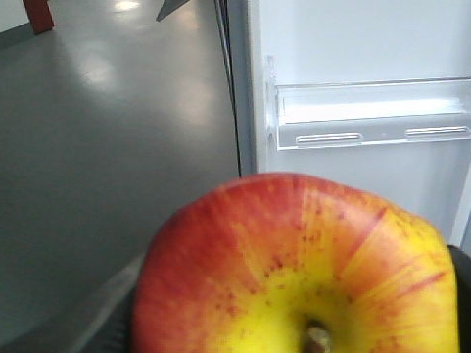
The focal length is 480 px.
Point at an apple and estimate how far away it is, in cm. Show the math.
Position in the image: (293, 290)
Endpoints: (136, 290), (455, 290)
Span in pixels = 455 − 136 = 319 px
Real span ≈ 6.0 cm
Depth = focal length × real span / span in pixels = 480 × 6.0 / 319 = 9.0 cm
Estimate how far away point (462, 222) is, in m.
0.75
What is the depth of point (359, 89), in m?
0.61
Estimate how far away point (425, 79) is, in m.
0.58
